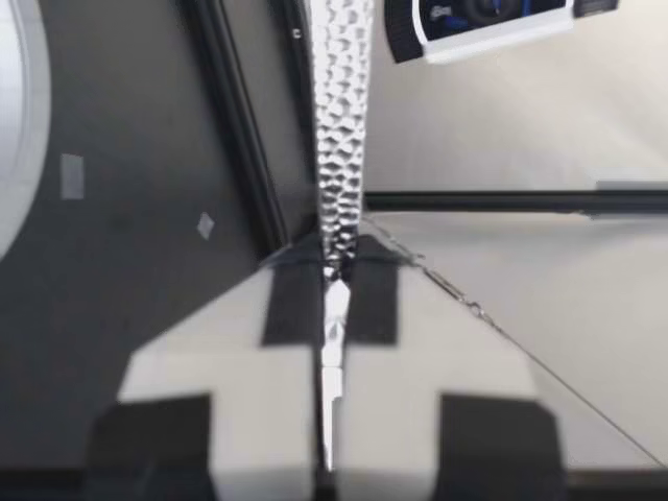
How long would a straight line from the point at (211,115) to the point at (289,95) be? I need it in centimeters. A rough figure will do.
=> 17 cm.
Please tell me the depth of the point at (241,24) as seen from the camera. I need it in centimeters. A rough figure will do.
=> 62 cm.
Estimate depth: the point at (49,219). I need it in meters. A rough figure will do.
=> 0.40 m.
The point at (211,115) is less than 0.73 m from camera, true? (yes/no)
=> Yes.
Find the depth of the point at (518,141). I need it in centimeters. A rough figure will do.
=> 79 cm.
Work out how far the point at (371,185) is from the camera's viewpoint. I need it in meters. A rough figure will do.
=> 0.87 m.
